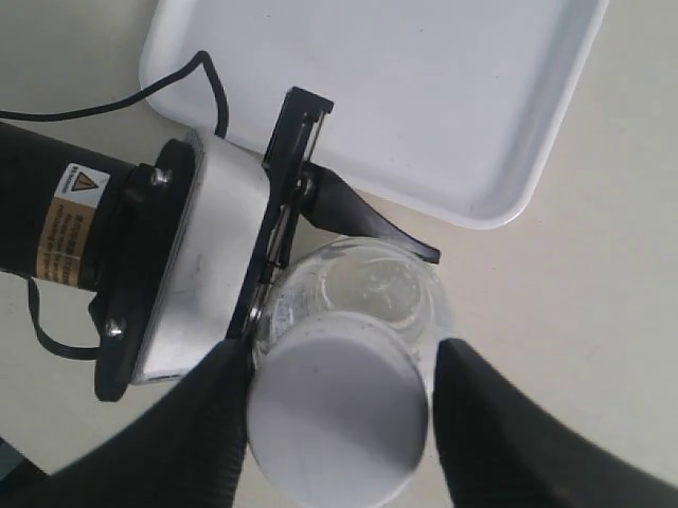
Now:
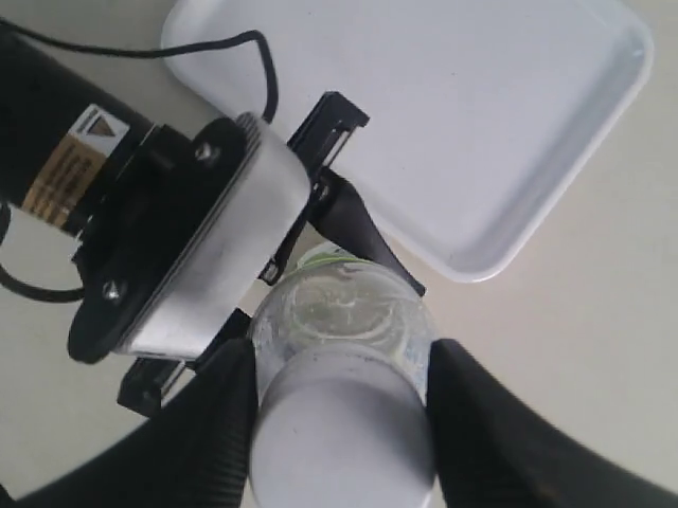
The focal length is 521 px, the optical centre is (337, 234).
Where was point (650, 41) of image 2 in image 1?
out of view
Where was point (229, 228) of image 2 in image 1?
[198, 242]
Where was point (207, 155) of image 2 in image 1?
[159, 179]
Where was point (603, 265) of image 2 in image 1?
[628, 172]
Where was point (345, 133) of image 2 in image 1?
[316, 124]
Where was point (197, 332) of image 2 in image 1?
[203, 347]
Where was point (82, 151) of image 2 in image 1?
[71, 209]
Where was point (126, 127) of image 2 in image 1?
[107, 175]
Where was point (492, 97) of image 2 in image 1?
[465, 38]
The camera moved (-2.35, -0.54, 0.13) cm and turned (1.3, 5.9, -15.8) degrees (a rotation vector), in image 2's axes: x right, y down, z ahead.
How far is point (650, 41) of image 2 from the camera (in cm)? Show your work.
In image 1: out of view, so can't triangulate
Depth ≈ 33.6 cm
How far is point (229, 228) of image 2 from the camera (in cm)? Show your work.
In image 1: (198, 242)
Lens distortion: small
With the camera's turn undone = (198, 242) rotated by (-1.3, -5.9, 15.8) degrees = (141, 207)
Disparity in x = 141 - 229 = -88 px
Pixels from centre = 141 - 337 = -196 px
Depth = (focal length × move right - pixels from centre × move ahead) / disparity = (521 × (-2.35) - (-196) × 0.13) / (-88) = (-1224.35 - (-25.48)) / (-88) = -1198.87 / (-88) = 13.6 cm
